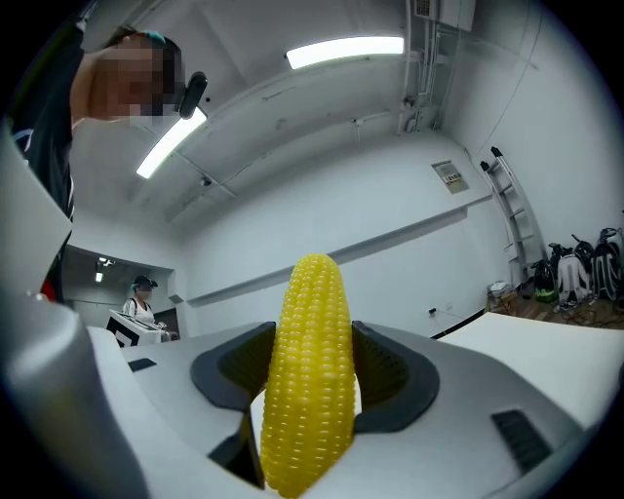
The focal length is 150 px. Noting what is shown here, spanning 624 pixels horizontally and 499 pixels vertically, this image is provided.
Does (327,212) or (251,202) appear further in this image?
(251,202)

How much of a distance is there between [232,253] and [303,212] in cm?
132.9

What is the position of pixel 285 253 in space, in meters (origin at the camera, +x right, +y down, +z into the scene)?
(-0.368, 0.069, 1.971)

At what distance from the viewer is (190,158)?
1.670m

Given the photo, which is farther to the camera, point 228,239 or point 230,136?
point 228,239

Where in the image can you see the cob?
(310, 371)

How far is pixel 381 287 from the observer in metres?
1.645

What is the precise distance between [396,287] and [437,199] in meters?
1.304

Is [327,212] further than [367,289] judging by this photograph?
Yes

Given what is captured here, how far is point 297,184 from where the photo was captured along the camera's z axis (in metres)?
2.162

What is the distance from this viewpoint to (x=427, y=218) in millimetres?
1572

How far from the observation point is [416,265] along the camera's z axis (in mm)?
1577

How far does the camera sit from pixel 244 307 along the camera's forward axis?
6.728 feet

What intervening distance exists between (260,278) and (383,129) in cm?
305.7

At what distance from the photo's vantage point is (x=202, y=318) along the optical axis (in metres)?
2.233

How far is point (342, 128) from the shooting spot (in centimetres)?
177.5

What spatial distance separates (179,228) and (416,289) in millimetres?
4579

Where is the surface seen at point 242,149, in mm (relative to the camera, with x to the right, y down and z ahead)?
(-1088, -1544, 1910)
